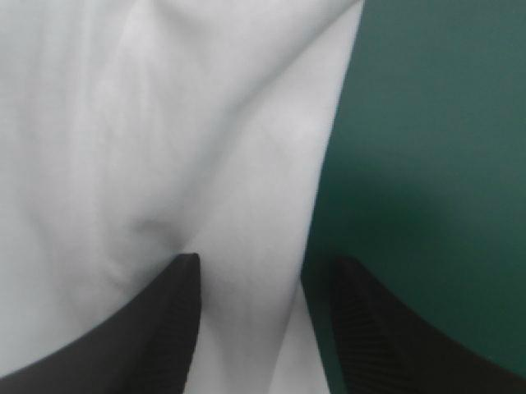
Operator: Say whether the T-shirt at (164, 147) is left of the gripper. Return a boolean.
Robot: True
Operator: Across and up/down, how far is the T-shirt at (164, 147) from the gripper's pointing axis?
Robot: Left: 0.030 m, up: 0.039 m
